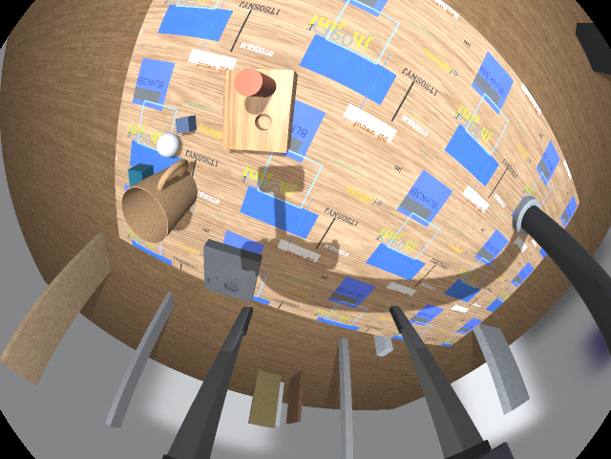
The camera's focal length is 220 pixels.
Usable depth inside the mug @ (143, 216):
0.095 metres
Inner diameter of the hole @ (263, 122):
0.021 metres
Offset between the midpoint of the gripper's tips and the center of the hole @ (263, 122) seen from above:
0.126 metres
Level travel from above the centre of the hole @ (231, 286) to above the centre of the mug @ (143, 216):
0.225 metres
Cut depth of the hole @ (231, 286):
0.005 metres
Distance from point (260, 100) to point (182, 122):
0.130 metres
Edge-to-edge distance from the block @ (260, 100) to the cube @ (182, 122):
0.065 metres
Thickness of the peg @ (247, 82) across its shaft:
0.027 metres
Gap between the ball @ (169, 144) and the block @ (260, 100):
0.089 metres
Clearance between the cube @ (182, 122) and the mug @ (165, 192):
0.041 metres
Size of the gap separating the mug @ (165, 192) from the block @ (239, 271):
0.071 metres
